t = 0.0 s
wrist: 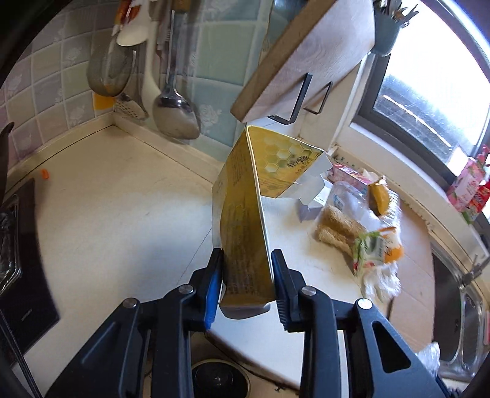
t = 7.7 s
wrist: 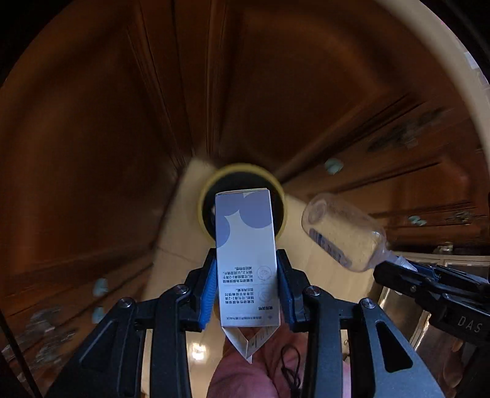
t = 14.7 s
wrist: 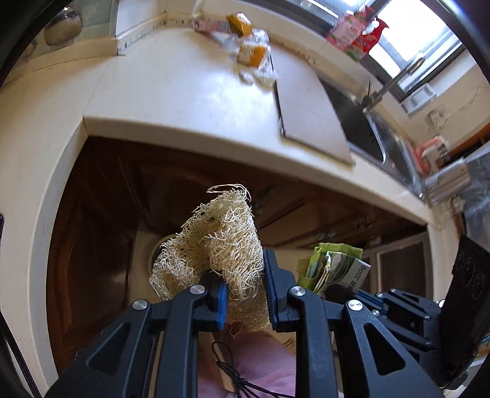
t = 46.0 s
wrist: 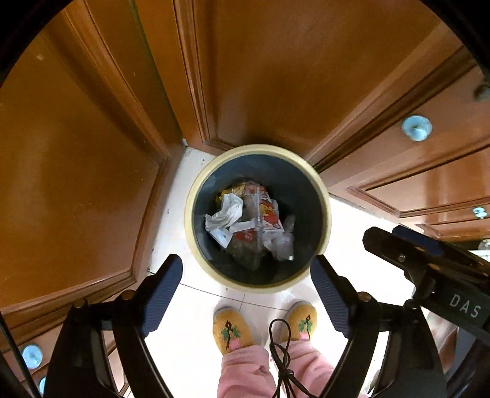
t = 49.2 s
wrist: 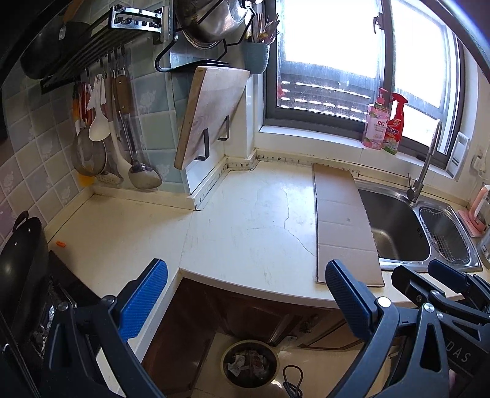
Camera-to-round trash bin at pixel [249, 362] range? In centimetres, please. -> Around 66.2 cm.
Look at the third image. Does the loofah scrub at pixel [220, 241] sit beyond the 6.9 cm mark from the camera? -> yes
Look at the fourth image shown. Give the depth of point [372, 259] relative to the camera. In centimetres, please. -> I'd estimate 53.8 cm.
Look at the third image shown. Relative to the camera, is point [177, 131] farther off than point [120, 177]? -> no
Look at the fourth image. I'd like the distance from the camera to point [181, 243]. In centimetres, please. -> Roughly 48.5 cm from the viewpoint.
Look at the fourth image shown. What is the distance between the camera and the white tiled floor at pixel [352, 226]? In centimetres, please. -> Depth: 53.7 cm.
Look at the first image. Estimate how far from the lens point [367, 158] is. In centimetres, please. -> 46.5 cm.
